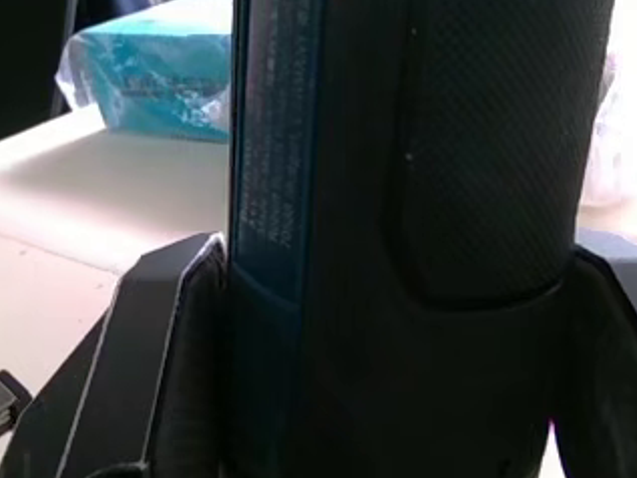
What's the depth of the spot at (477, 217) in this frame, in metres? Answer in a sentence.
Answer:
The depth at the spot at (477, 217) is 0.068 m.
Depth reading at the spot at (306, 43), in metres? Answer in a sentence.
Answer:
Along the camera's viewing axis, the spot at (306, 43) is 0.065 m out.
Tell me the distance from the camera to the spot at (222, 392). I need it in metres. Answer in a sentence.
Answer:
The range from the camera to the spot at (222, 392) is 0.084 m.
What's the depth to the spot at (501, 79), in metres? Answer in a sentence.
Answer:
The distance between the lens and the spot at (501, 79) is 0.065 m.
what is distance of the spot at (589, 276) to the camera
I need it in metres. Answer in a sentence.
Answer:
The spot at (589, 276) lies at roughly 0.077 m from the camera.
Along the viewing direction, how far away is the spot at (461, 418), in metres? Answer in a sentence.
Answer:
The distance between the lens and the spot at (461, 418) is 0.075 m.
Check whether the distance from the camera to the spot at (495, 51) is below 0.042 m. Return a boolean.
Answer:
False
